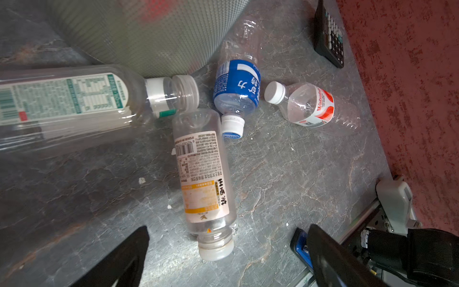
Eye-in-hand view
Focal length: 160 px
If something is placed just left of the pale barcode label seen at (223, 69) in the picture, is it on the side of the pale barcode label seen at (223, 69) that faces the white-and-green label seen at (56, 98)?
yes
If I put my fingers on the right side of the pale barcode label seen at (223, 69), from the camera's view, are they between the pale barcode label seen at (223, 69) and the white-and-green label seen at (56, 98)?
no
